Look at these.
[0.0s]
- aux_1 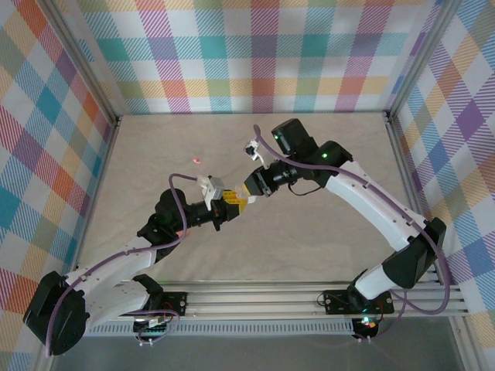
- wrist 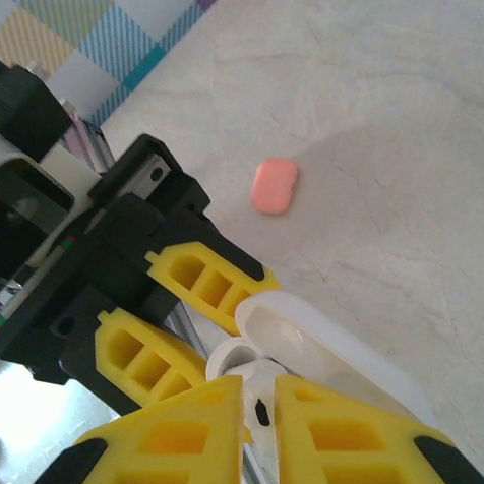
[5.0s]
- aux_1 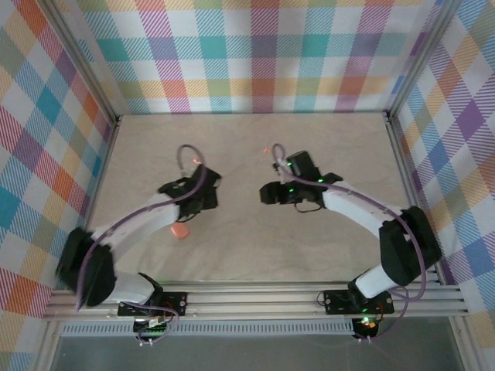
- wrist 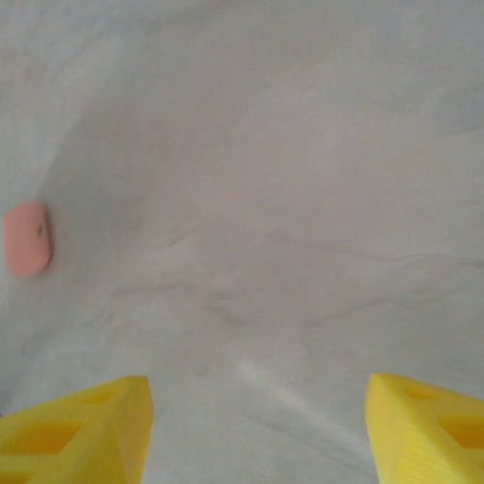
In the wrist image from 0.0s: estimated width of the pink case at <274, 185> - 4.5 centimetres.
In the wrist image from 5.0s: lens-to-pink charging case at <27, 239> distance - 32.1 centimetres.
